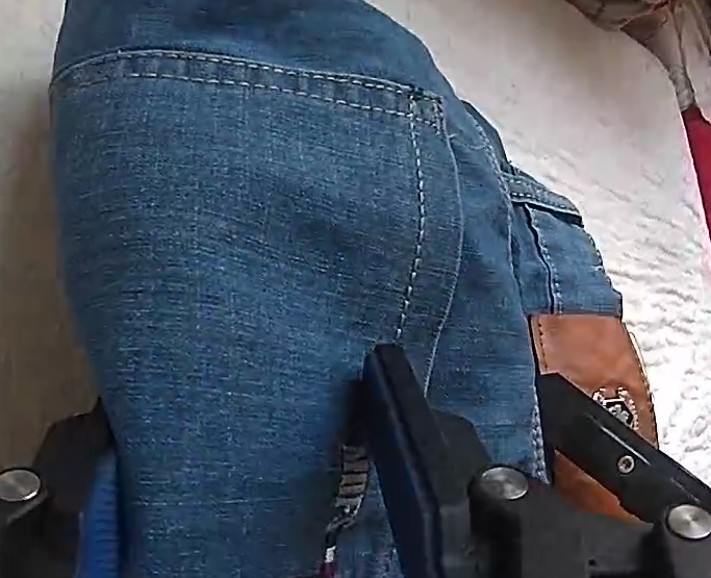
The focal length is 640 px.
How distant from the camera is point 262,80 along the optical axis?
5.26 inches

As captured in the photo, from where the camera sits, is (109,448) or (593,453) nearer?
(109,448)

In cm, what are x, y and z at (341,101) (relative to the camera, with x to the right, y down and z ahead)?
(-0.3, -4.3, 14.2)

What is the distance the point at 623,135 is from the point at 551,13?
0.410 ft

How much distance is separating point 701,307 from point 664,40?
1.583 ft

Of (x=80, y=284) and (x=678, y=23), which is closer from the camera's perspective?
(x=80, y=284)

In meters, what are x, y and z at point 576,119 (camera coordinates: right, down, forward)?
(0.176, -0.126, 0.469)

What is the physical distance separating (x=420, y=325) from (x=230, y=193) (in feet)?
0.175

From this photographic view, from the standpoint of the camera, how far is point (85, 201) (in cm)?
11.4

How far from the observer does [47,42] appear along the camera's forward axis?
0.207 meters

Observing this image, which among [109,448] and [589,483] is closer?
[109,448]

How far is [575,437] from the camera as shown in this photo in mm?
174

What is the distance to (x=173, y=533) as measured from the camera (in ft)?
0.329

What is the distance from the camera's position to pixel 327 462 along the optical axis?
0.123 metres

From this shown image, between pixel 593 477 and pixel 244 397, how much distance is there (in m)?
0.108

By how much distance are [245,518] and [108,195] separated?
0.065m

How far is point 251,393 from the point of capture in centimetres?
11.5

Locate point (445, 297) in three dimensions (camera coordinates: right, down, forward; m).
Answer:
(0.021, 0.002, 0.151)

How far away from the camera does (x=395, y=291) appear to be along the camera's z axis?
0.459 feet

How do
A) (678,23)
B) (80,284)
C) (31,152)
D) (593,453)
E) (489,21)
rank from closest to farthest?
(80,284) → (593,453) → (31,152) → (489,21) → (678,23)

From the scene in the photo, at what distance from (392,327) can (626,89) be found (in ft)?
1.767

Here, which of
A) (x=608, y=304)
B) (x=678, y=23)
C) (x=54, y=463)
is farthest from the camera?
(x=678, y=23)

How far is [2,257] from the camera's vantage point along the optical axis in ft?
0.592
